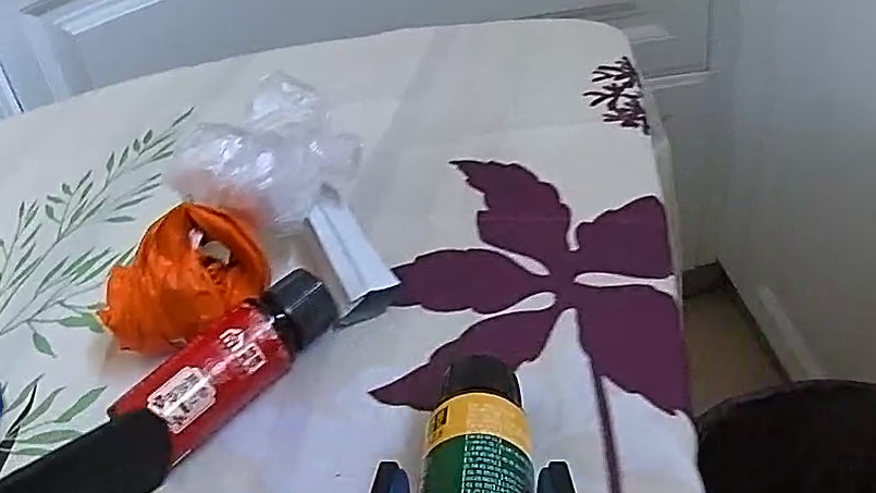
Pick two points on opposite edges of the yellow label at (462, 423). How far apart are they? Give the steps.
True size ≈ 2.0 cm
Edges: (428, 423), (527, 424)
Size in the image = √((527 − 428)² + (424 − 423)²) = 99 px
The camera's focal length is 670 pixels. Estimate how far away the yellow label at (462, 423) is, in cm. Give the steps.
Depth = focal length × true size ÷ size in the image = 670 × 2.0 ÷ 99 = 13.5 cm
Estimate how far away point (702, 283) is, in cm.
96.3
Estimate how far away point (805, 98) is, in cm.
58.9
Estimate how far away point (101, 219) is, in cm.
27.6
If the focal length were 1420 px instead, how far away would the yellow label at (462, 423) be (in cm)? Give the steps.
Depth = focal length × true size ÷ size in the image = 1420 × 2.0 ÷ 99 = 28.7 cm
